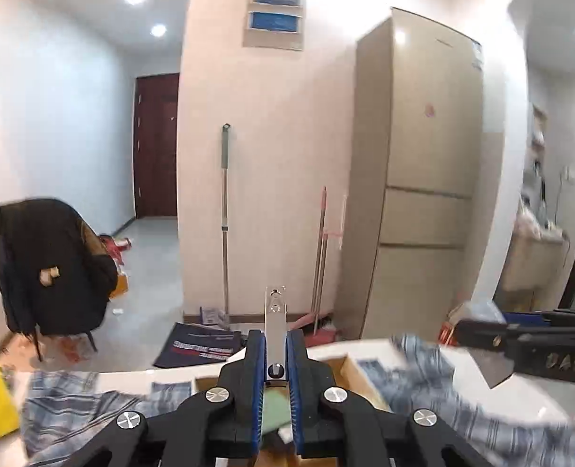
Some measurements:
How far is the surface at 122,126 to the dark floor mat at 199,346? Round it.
321 centimetres
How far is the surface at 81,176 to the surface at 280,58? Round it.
223 centimetres
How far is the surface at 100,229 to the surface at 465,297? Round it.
346 centimetres
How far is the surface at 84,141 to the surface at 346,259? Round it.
269 centimetres
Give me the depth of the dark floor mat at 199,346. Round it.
147 centimetres
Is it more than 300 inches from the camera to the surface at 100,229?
no
